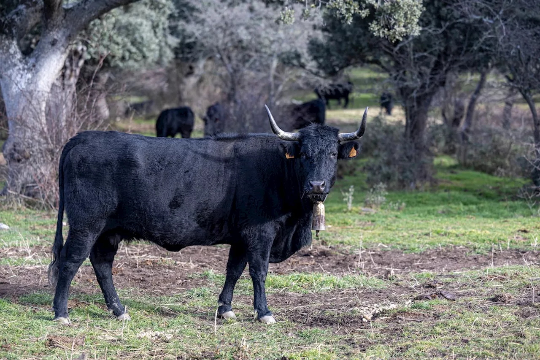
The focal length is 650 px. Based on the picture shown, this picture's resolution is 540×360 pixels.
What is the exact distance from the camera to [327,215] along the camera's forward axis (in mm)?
12523

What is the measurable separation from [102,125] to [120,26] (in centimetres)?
829

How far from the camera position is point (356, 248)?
9453 millimetres

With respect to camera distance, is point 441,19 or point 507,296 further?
point 441,19

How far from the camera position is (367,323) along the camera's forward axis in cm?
604

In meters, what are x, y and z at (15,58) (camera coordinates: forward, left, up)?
(12.55, 4.92, 2.35)

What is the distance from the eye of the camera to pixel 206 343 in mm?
5539

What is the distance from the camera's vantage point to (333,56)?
16.2m

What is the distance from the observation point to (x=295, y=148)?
21.0 ft

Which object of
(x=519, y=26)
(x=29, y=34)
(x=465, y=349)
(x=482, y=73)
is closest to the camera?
(x=465, y=349)

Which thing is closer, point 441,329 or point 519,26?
point 441,329

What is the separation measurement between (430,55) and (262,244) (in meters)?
9.62

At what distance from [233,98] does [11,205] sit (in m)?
10.4

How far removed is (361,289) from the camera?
290 inches

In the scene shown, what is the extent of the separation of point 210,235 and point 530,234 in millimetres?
5979

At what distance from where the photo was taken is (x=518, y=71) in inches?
546

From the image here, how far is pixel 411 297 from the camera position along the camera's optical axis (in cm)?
692

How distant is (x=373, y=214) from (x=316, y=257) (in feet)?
12.6

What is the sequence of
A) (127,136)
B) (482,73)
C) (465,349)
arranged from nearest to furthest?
(465,349)
(127,136)
(482,73)

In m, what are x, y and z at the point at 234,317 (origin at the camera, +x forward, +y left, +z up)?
(6.39, 0.35, -1.35)

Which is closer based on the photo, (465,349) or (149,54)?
(465,349)

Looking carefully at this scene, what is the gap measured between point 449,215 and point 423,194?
2.23 meters

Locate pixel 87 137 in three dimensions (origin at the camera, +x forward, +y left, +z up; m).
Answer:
(6.34, 1.79, 0.41)
